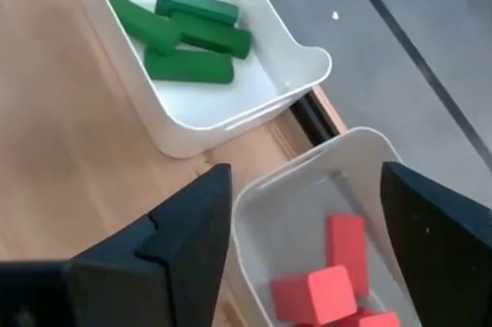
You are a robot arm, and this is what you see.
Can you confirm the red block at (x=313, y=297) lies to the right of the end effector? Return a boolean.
true
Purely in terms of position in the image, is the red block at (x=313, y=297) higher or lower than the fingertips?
lower
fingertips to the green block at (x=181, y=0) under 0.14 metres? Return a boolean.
false
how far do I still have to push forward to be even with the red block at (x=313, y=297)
roughly 91 millimetres
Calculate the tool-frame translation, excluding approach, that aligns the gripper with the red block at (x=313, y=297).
right by 14 millimetres and down by 136 millimetres
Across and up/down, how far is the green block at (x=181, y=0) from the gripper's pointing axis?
left by 90 millimetres and up by 25 millimetres
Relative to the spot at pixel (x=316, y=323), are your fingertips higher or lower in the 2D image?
higher
